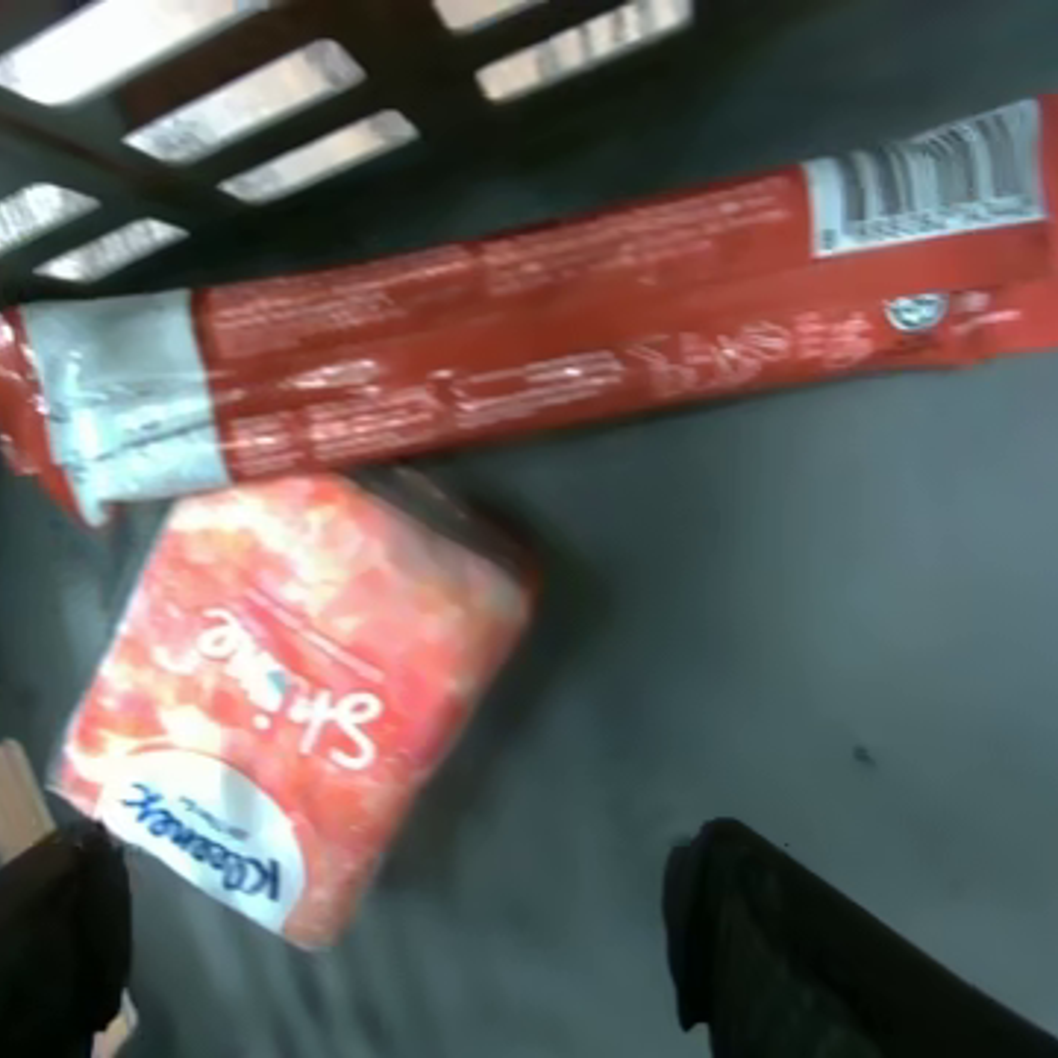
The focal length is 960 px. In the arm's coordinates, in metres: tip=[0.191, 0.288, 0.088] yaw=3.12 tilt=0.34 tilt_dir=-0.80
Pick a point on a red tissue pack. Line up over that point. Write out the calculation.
Red tissue pack: pixel (307, 692)
Where the gripper would land: (483, 692)
Error right in the image ≈ -0.026 m
Error up in the image ≈ -0.002 m
Image right, in the arm's axes = (cos(yaw), sin(yaw)) = (cos(3.12), sin(3.12)) = (-1.000, 0.022)
Image up, in the arm's axes = (-sin(yaw), cos(yaw)) = (-0.022, -1.000)
Move = error right × image right + error up × image up = -0.026 × (-1.000, 0.022) + (-0.002) × (-0.022, -1.000) = (0.026, 0.001) m
Target = tip + move = (0.191, 0.288) + (0.026, 0.001) = (0.217, 0.289) m
Length of the move = √(0.026² + 0.001²) = 0.026 m
Lined up to begin with (within 0.02 m)? 0.026 ≥ 0.02, so no
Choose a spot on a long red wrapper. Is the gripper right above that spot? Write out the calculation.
Long red wrapper: pixel (556, 280)
Where the gripper would land: (483, 692)
Error right in the image ≈ 0.009 m
Error up in the image ≈ 0.058 m
Image right, in the arm's axes = (cos(yaw), sin(yaw)) = (cos(3.12), sin(3.12)) = (-1.000, 0.022)
Image up, in the arm's axes = (-sin(yaw), cos(yaw)) = (-0.022, -1.000)
Move = error right × image right + error up × image up = 0.009 × (-1.000, 0.022) + 0.058 × (-0.022, -1.000) = (-0.010, -0.058) m
Target = tip + move = (0.191, 0.288) + (-0.010, -0.058) = (0.181, 0.230) m
Length of the move = √((-0.010)² + (-0.058)²) = 0.059 m
Lined up (within 0.02 m)? 0.059 ≥ 0.02, so no
